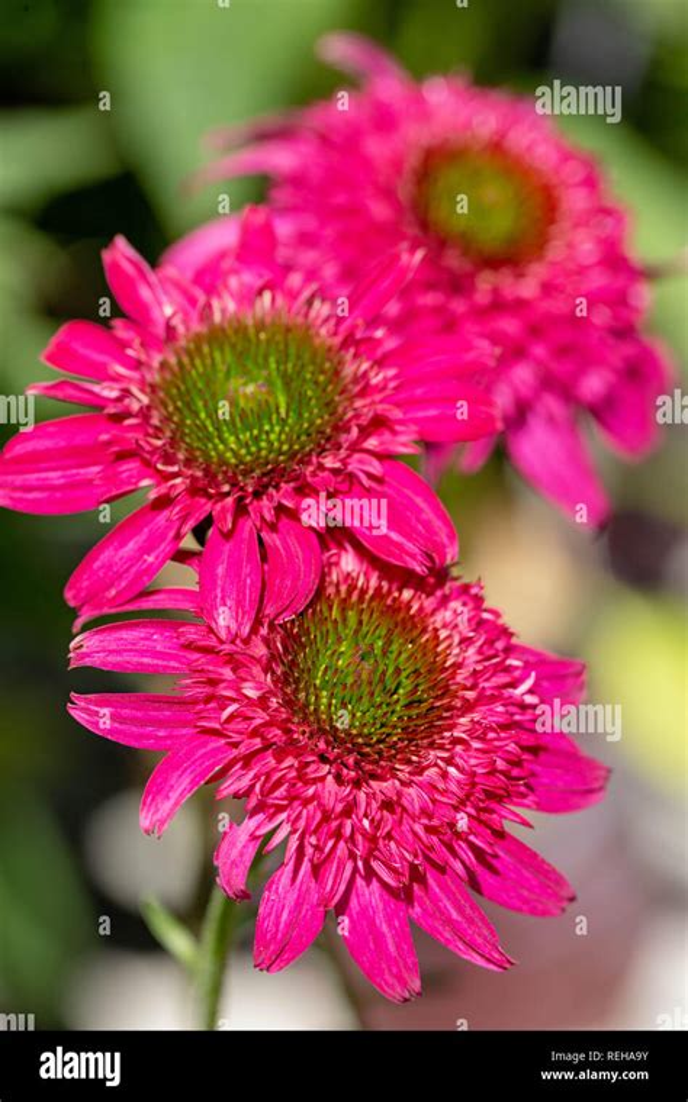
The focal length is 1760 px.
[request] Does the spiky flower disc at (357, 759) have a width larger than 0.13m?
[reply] no
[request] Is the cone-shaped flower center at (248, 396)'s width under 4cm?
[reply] yes
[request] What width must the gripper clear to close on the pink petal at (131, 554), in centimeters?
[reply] 0.9cm
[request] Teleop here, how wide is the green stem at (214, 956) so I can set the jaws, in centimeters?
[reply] 0.4cm
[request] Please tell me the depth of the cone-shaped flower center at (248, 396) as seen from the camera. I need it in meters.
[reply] 0.254m
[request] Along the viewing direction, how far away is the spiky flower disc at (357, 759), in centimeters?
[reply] 24.3cm
